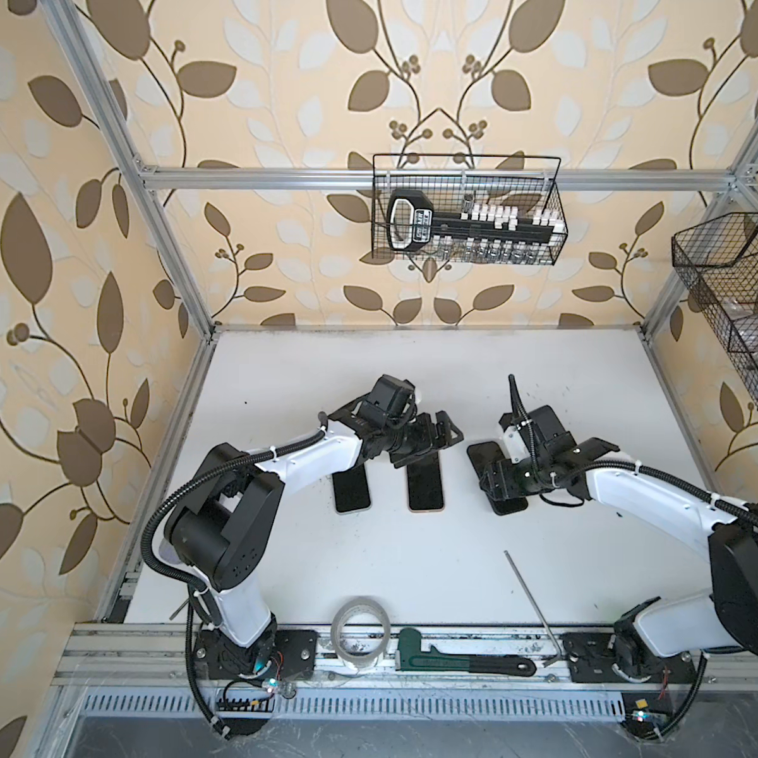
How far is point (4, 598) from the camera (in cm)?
65.1
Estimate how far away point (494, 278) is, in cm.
114.2
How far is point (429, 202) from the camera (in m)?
0.823
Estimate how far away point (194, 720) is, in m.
0.703
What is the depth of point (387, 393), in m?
0.719
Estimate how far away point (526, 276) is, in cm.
113.5
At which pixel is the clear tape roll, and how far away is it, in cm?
(347, 607), 76.7 cm
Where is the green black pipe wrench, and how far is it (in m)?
(409, 656), 0.740 m
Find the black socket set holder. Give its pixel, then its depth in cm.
(484, 229), 83.8 cm
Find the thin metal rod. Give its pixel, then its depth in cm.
(561, 655), 75.5 cm
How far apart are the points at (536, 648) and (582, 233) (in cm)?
84.1
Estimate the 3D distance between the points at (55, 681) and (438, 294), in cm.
104.6
